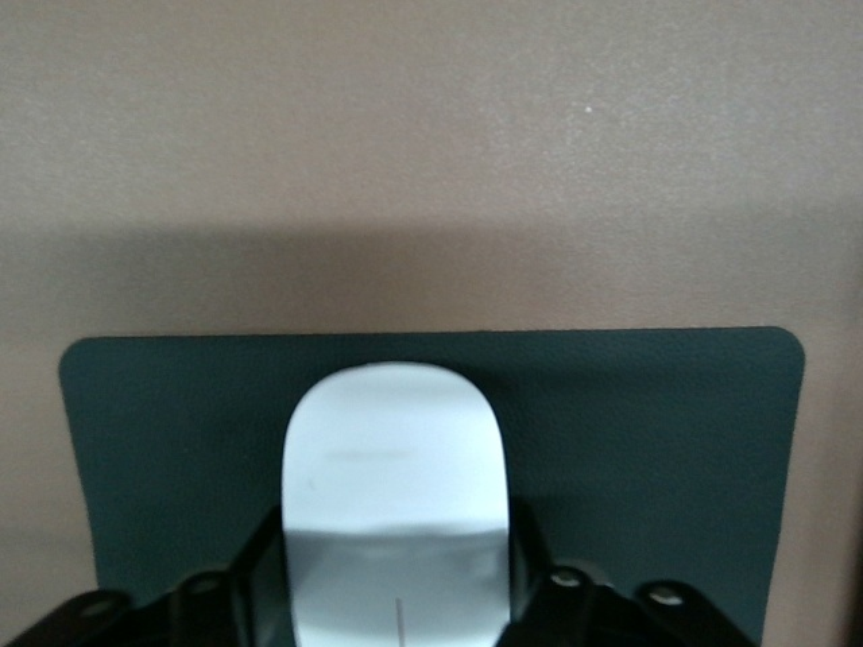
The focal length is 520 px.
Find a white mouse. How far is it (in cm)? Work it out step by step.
Pixel: (394, 472)
Edge pixels: (282, 507), (509, 503)
Span in pixels = √((509 - 282)² + (507 - 503)²) = 227 px
Actual span ≈ 6.0 cm
Depth = focal length × actual span / span in pixels = 520 × 6.0 / 227 = 13.7 cm
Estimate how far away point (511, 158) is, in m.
0.131
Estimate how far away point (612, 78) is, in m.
0.127
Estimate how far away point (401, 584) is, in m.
0.139
